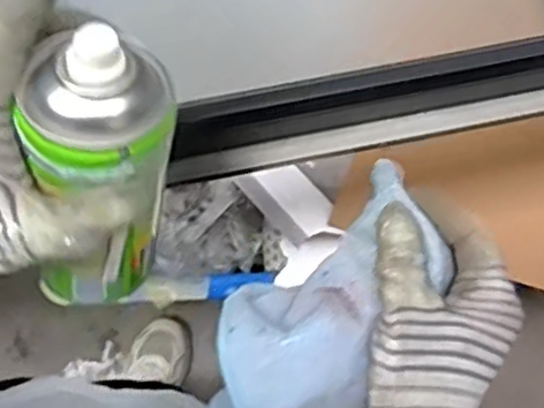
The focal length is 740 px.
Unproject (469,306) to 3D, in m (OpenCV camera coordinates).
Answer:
(0.095, 0.049, 0.348)

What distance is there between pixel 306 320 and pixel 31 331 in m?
1.22

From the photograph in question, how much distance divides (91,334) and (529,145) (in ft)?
3.11

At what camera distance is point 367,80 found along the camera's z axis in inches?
19.93

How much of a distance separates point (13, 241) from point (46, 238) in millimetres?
16

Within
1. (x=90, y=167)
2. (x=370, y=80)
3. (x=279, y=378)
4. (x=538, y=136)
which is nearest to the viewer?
(x=90, y=167)

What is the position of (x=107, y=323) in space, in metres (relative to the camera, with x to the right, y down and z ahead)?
(-0.291, 0.214, 1.445)

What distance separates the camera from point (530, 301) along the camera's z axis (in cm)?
132.7

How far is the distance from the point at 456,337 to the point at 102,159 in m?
0.18

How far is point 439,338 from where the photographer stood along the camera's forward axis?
13.38 inches

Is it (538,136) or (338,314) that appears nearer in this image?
(338,314)

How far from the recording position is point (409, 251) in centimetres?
35.6

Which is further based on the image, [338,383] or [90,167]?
[338,383]

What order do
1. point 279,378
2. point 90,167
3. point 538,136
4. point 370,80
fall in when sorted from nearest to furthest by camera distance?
point 90,167
point 279,378
point 370,80
point 538,136

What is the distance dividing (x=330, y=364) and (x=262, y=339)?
0.115 ft

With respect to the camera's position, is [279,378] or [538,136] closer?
[279,378]

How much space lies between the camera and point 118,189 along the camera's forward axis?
330mm

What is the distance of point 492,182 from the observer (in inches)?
30.50

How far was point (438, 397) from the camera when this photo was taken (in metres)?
0.34

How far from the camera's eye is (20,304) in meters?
1.49

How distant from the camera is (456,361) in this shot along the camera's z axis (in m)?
0.34

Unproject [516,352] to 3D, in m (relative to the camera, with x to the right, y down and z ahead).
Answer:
(0.451, 0.271, 1.331)

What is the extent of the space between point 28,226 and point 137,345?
42.35 inches
